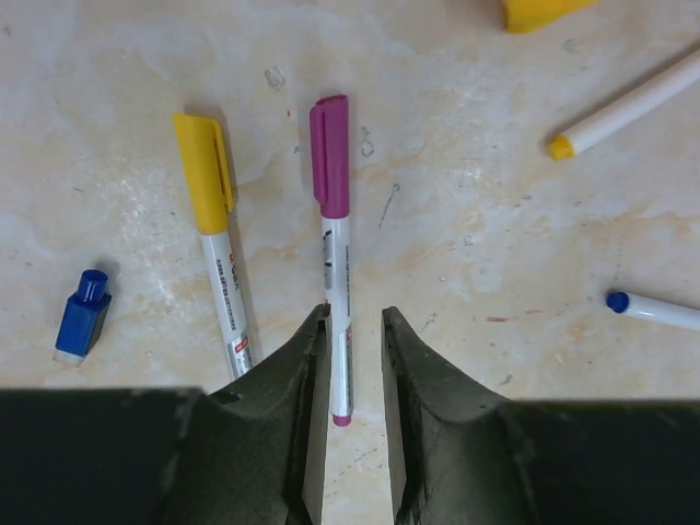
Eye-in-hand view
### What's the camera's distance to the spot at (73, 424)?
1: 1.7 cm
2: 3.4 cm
2

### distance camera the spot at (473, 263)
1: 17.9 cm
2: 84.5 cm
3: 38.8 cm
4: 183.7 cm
1

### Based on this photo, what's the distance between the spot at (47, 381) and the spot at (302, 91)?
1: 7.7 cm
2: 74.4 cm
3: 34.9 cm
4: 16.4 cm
4

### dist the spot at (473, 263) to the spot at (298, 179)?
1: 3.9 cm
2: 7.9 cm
2

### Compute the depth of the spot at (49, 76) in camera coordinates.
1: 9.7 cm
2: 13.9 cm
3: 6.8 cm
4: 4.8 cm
2

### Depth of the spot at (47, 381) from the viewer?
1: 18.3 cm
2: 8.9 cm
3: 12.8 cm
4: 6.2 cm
1

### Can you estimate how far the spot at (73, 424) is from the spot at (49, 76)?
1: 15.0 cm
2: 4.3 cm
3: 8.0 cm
1

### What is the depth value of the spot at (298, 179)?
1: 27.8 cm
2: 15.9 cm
2

